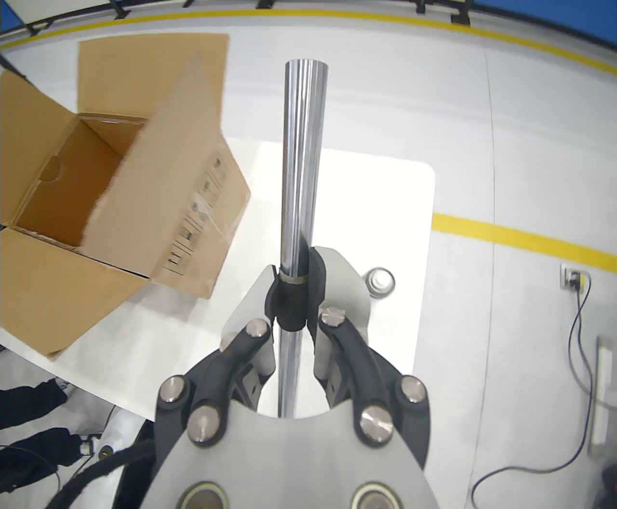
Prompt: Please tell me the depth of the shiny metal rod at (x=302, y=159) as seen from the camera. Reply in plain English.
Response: From the look of it, the shiny metal rod at (x=302, y=159) is 3.7 in from the camera.

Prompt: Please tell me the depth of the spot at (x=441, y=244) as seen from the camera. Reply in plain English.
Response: From the look of it, the spot at (x=441, y=244) is 42.2 in from the camera.

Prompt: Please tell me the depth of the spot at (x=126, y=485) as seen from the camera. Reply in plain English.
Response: From the look of it, the spot at (x=126, y=485) is 23.7 in from the camera.

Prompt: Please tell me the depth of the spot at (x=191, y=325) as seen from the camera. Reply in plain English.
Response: From the look of it, the spot at (x=191, y=325) is 16.7 in from the camera.

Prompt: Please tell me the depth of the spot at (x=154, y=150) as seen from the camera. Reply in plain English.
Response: From the look of it, the spot at (x=154, y=150) is 9.1 in from the camera.

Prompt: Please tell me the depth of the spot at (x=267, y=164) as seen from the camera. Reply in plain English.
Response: From the look of it, the spot at (x=267, y=164) is 19.6 in from the camera.

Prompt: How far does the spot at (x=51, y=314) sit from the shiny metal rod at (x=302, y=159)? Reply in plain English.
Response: Going straight from the shiny metal rod at (x=302, y=159) to the spot at (x=51, y=314) covers 12.7 in.

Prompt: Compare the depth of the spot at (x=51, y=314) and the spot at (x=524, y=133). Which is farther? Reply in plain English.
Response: Of the pair the spot at (x=51, y=314) and the spot at (x=524, y=133), the one farther out is the spot at (x=524, y=133).

